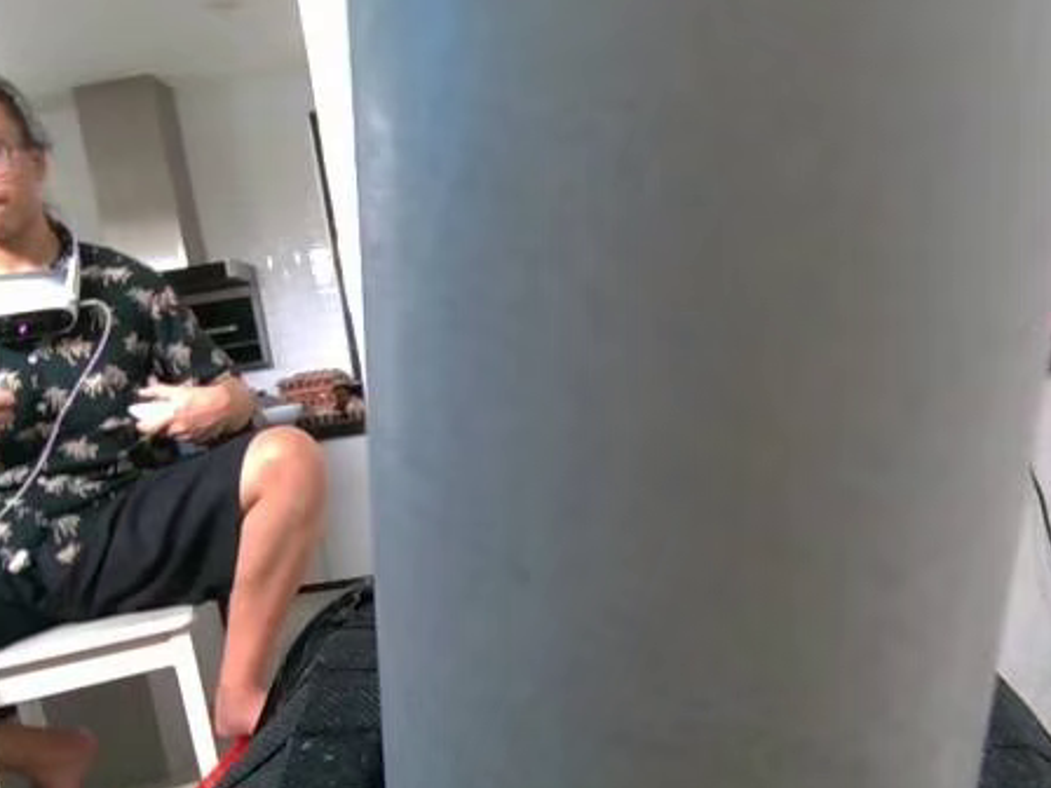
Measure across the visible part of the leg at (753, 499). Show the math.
True span ~ 3.9 cm
Edge pixels: (374, 499), (1021, 499)
Span in pixels = 1021 - 374 = 647 px
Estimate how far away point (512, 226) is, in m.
0.050
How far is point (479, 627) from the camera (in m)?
0.054
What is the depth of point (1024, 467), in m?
0.056
